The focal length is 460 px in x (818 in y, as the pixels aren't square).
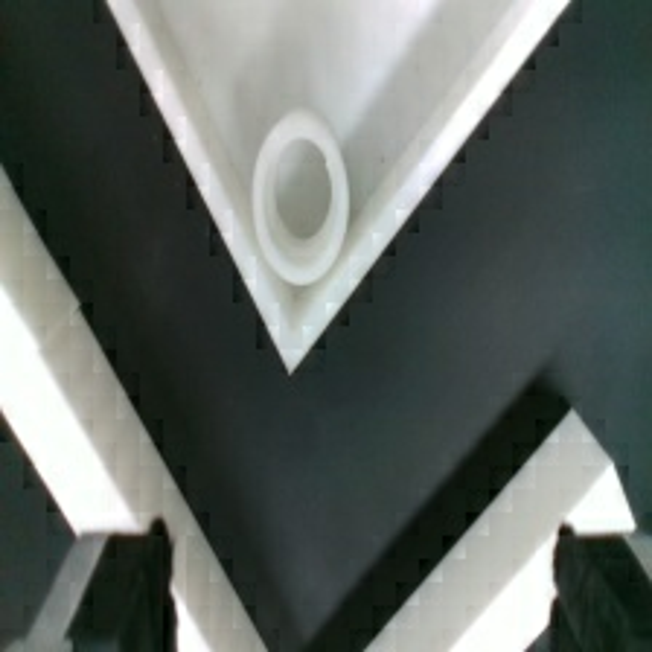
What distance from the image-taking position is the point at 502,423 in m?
0.206

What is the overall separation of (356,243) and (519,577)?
0.101 meters

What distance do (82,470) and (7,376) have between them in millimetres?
31

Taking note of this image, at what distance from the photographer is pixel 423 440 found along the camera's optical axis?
8.10 inches

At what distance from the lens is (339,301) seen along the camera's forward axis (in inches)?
6.69

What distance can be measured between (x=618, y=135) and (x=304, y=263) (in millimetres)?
131

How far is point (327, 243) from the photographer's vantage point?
170 millimetres

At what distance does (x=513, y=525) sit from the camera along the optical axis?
196 mm

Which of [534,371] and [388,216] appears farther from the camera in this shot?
[534,371]

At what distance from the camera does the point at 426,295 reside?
195mm

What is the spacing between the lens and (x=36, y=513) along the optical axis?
0.205 metres

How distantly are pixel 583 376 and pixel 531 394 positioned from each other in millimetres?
23

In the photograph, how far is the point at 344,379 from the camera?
200 millimetres

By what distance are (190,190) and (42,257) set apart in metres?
0.059

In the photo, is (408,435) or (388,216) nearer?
(388,216)

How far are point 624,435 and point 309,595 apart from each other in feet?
0.491

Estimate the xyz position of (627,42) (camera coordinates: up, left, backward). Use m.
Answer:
(0.062, -0.117, -0.181)

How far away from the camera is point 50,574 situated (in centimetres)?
21.0

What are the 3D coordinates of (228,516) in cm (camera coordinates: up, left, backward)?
(-5.0, 4.6, -20.8)

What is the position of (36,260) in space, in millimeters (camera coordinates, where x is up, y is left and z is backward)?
(13, 112, -176)
